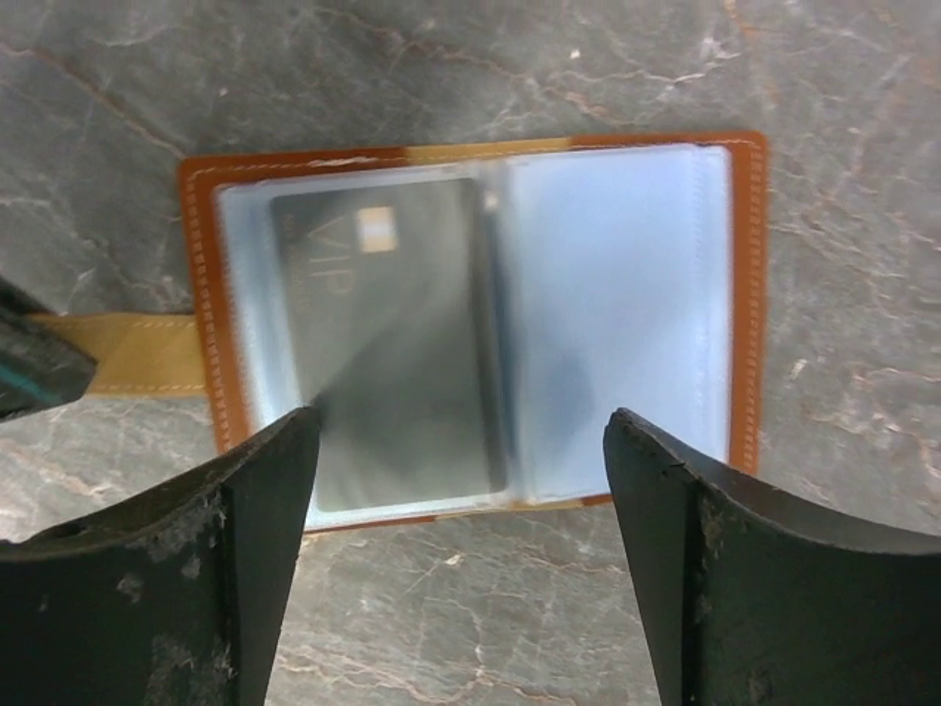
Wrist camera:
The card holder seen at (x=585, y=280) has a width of one hundred one millimetres.
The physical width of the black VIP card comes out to fifty-three millimetres.
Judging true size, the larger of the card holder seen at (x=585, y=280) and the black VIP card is the card holder.
